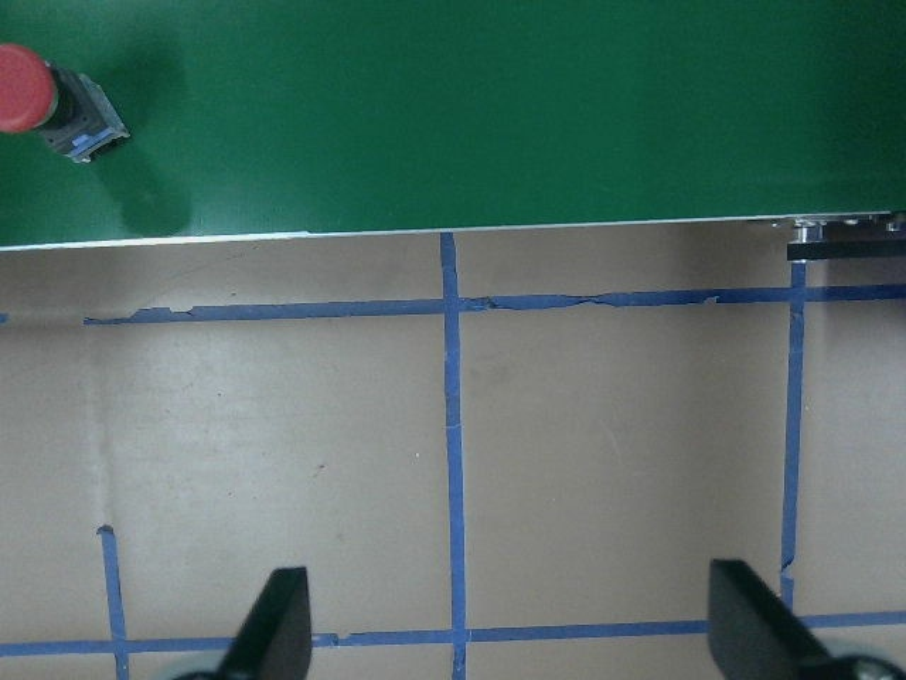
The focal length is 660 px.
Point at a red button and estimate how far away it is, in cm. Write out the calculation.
Location: (26, 81)
Endpoints: (28, 48), (28, 129)
Apparent size = 129 - 48 = 81 px
Real size ~ 3.5 cm
Depth = focal length * real size / apparent size = 660 * 3.5 / 81 = 28.5 cm
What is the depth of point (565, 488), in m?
0.465
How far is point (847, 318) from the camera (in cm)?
45.1
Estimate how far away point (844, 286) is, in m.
0.448
